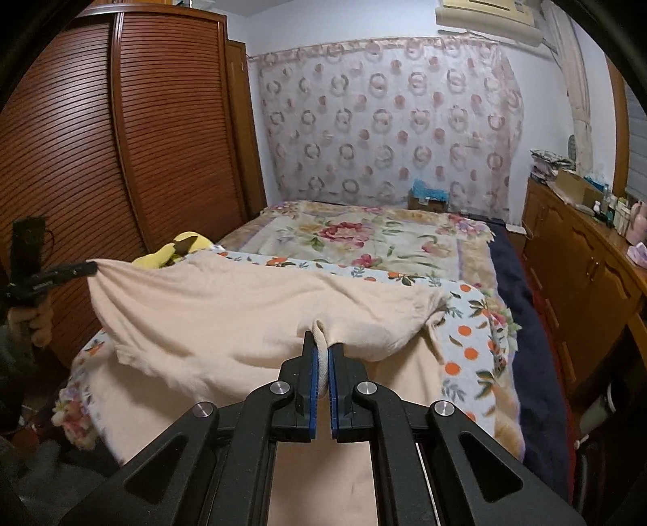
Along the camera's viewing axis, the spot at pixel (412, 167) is 181 cm out.
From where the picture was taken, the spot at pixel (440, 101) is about 142 cm away.
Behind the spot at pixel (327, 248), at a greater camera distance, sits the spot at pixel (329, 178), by 104 cm.
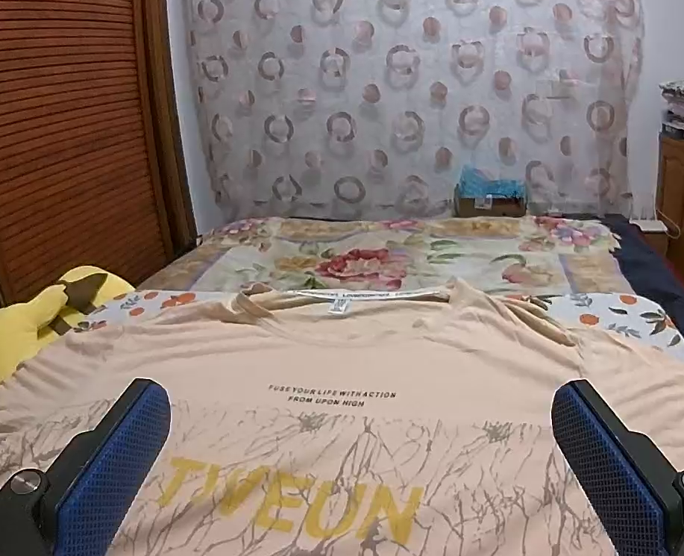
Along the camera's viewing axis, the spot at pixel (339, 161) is 220 cm out.
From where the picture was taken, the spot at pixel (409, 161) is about 212 cm away.
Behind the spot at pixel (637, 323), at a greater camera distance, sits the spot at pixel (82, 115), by 65 cm.
